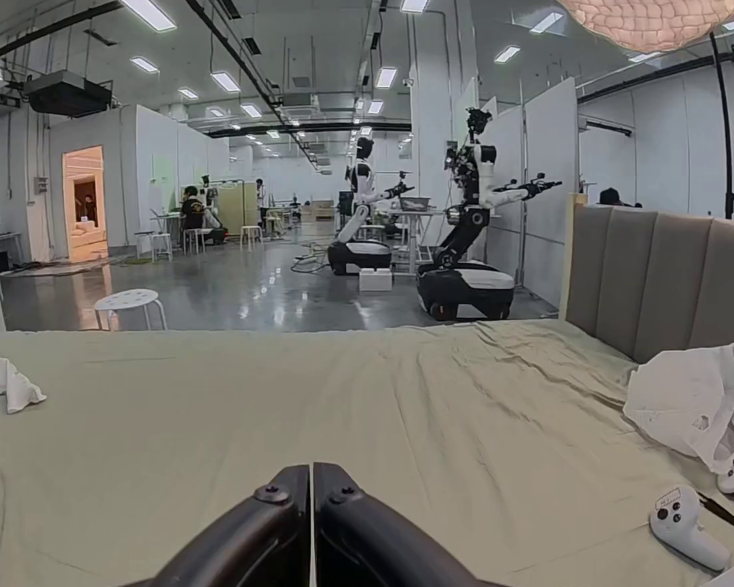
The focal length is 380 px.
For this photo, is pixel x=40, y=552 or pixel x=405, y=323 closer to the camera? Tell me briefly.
Pixel x=40, y=552.

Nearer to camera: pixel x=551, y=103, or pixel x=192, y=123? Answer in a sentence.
Pixel x=551, y=103 is closest.

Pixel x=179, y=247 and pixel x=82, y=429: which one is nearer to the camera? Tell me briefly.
Pixel x=82, y=429, it seems.

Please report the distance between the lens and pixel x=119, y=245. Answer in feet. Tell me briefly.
Around 19.9 feet.

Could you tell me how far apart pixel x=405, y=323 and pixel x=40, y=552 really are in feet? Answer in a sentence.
That's roughly 8.2 feet.

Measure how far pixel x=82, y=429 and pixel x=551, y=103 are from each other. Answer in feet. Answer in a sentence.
I get 10.9 feet.

